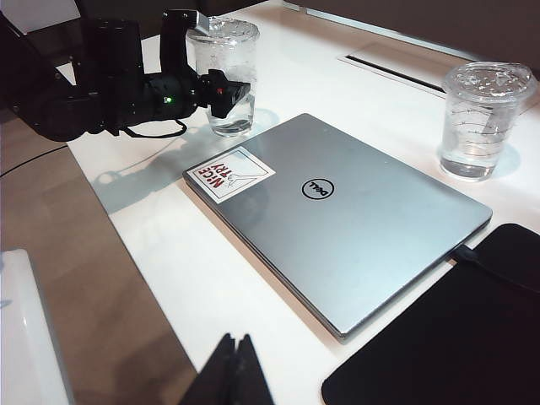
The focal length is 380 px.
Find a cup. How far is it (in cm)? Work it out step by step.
Location: (486, 92)
Opposite edges: (446, 98), (509, 131)
Size in pixels = sqrt((509 - 446)**2 + (131 - 98)**2) = 71 px
Physical size ~ 8.0 cm
Depth = focal length * physical size / size in pixels = 380 * 8.0 / 71 = 42.8 cm
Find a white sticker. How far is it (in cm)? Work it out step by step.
Location: (237, 169)
Opposite edges: (202, 187), (258, 159)
Size in pixels = sqrt((258 - 202)**2 + (187 - 159)**2) = 63 px
Physical size ~ 9.1 cm
Depth = focal length * physical size / size in pixels = 380 * 9.1 / 63 = 54.9 cm
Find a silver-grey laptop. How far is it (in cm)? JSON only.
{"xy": [346, 223], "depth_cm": 43.4}
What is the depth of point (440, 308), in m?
0.357
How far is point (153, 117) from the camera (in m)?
0.475
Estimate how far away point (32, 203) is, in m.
1.730
